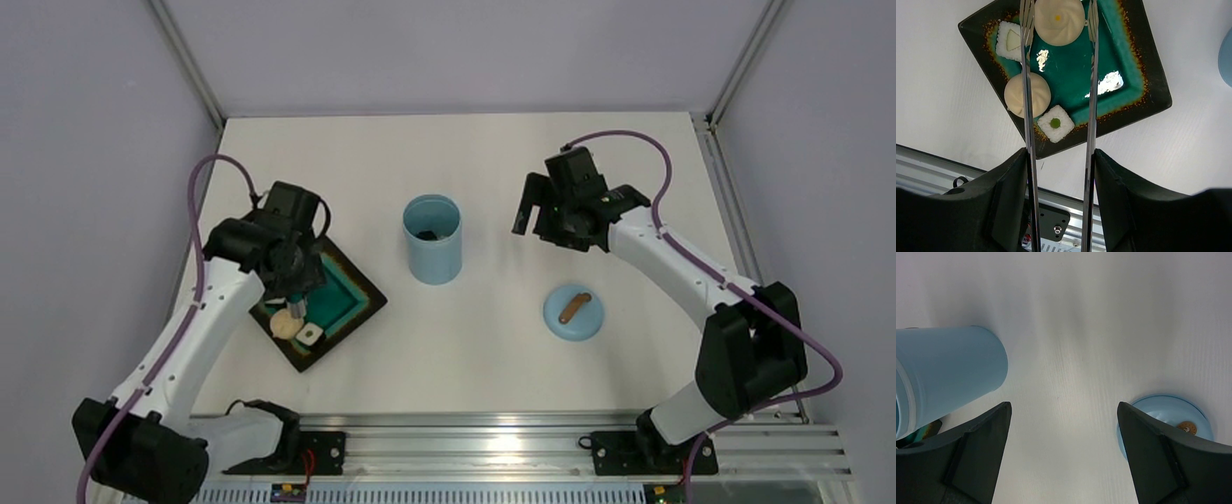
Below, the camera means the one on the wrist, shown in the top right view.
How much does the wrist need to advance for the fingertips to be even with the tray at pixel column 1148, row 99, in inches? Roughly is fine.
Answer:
5 in along the approach axis.
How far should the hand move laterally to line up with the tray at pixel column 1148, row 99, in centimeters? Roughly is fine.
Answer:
Best guess: 11 cm right.
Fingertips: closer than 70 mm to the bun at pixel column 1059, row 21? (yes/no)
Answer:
no
